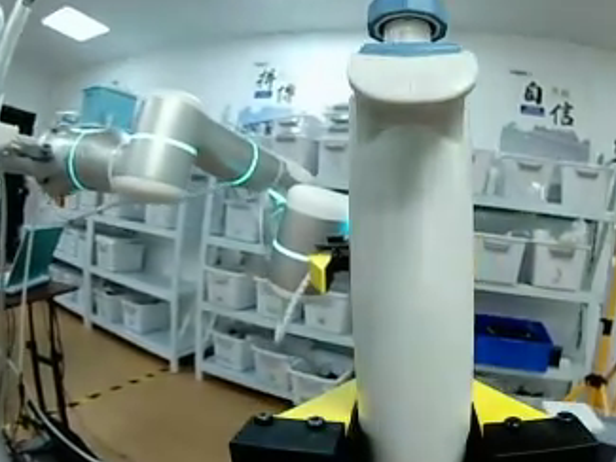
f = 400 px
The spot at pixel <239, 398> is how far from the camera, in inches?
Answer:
It's about 92.2in away.
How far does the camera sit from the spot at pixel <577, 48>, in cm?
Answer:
The depth is 207.1cm.
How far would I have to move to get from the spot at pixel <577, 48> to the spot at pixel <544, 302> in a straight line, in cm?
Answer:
I get 177.7cm.
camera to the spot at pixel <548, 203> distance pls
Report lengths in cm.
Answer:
It's 175.7cm away.
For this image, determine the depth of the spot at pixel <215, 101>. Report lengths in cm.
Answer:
Depth: 325.0cm.
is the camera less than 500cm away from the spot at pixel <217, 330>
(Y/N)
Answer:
Y.
